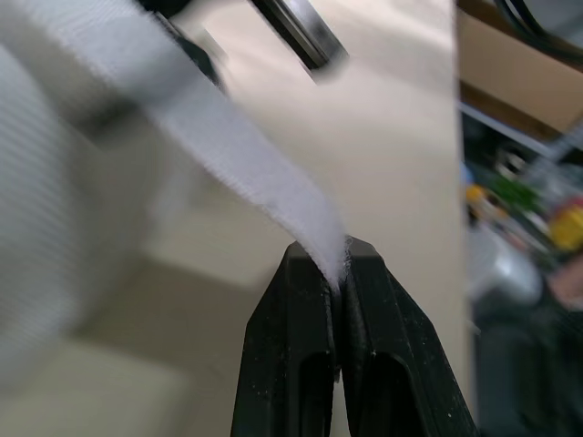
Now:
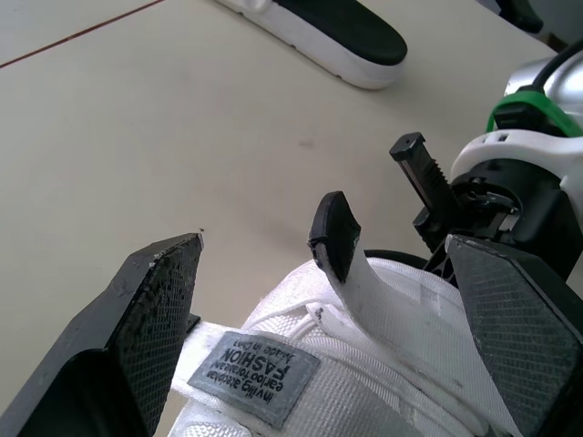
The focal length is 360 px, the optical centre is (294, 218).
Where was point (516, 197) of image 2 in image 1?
moved
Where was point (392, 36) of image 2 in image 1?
out of view
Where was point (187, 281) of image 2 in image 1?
on the gripper
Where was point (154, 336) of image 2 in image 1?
on the gripper
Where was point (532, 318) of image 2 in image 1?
on the gripper
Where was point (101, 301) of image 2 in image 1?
on the gripper
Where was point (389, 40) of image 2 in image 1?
out of view
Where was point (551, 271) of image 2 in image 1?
on the gripper
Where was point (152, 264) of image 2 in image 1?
on the gripper
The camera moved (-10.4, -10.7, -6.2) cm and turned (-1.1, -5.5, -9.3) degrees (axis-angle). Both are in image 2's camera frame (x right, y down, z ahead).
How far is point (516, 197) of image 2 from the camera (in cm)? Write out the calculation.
Match in image 1: it moved, so can't triangulate
Depth by eye ≈ 13.7 cm
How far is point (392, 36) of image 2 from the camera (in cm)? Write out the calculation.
Match in image 1: out of view, so can't triangulate
Depth by eye ≈ 29.2 cm
